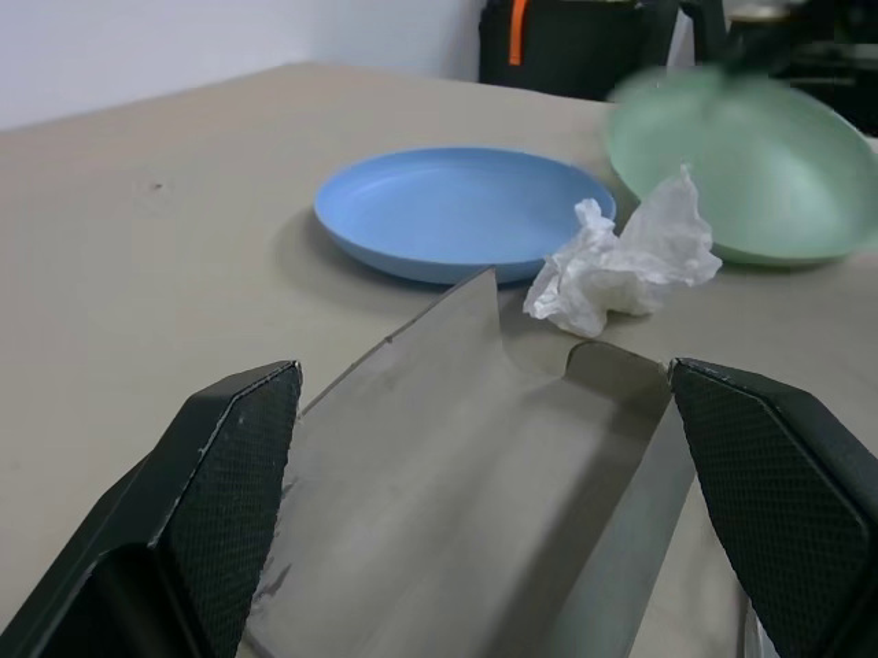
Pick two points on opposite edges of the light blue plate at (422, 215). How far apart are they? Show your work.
Real span ≈ 17.9 cm
Endpoints: (318, 215), (613, 215)
Apparent span = 613 - 318 = 295 px
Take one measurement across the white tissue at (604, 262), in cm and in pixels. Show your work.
Real span ≈ 8.7 cm
Endpoints: (527, 295), (702, 221)
Apparent span = sqrt((702 - 527)^2 + (295 - 221)^2) = 190 px
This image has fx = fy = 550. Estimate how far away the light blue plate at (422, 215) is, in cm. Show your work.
Distance from the camera = focal length * real span / apparent span = 550 * 17.9 / 295 = 33.4 cm
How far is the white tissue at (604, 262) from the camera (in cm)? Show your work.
Distance from the camera = focal length * real span / apparent span = 550 * 8.7 / 190 = 25.2 cm
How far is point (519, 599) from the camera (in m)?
0.160
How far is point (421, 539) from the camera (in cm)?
18.0
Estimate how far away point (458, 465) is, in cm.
20.6
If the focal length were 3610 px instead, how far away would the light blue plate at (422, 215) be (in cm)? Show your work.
Distance from the camera = focal length * real span / apparent span = 3610 * 17.9 / 295 = 219.0 cm
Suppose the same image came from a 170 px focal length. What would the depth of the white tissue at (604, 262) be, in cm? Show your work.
Distance from the camera = focal length * real span / apparent span = 170 * 8.7 / 190 = 7.8 cm
